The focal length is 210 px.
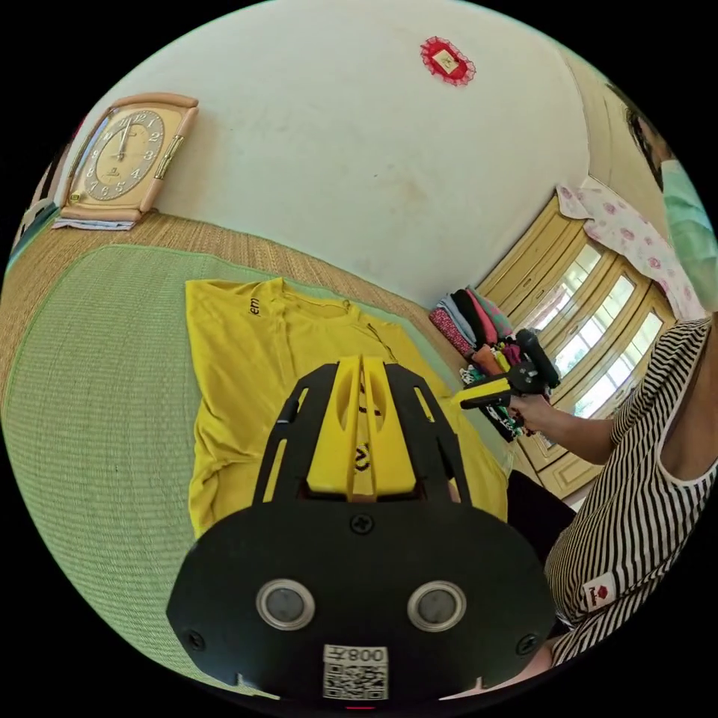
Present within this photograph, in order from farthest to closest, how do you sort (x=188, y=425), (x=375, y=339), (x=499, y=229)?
(x=499, y=229) → (x=375, y=339) → (x=188, y=425)

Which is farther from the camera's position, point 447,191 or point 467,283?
point 467,283

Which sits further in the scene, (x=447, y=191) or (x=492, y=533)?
(x=447, y=191)

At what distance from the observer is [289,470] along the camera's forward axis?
6.5cm

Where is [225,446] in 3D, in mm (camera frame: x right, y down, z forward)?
(-144, 87, 185)

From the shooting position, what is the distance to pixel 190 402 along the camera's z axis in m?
0.203

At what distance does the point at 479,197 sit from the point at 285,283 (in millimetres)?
1237

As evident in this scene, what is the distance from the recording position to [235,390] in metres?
0.239

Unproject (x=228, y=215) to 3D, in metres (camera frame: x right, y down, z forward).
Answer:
(-0.457, -0.508, 0.524)

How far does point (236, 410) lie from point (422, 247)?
1194mm

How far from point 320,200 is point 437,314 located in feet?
3.292

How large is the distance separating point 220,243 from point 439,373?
839 millimetres

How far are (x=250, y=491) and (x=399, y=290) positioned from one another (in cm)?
128.4

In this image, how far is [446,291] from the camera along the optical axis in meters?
1.516

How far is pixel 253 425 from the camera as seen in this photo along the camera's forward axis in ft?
0.746

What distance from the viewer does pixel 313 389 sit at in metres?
0.097

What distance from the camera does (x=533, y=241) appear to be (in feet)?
4.097

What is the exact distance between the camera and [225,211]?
1.660 feet

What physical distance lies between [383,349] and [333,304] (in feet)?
0.633

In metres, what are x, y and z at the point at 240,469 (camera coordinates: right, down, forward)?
(-0.128, 0.111, 0.185)

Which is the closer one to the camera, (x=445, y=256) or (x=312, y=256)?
(x=312, y=256)

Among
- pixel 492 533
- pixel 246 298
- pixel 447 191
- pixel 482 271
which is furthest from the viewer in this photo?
pixel 482 271

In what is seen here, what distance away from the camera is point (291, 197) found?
0.584m
